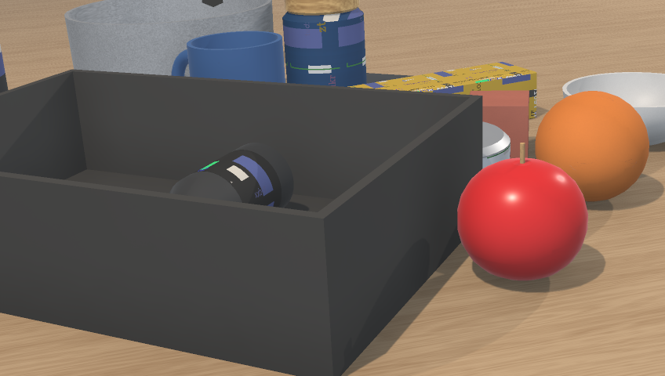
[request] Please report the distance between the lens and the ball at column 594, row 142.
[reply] 554 mm
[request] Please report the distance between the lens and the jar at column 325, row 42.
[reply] 774 mm
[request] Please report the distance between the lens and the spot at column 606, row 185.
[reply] 564 mm
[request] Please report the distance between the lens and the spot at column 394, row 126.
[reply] 577 mm
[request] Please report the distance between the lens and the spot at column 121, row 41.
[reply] 733 mm
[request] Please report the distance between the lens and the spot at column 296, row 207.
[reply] 603 mm
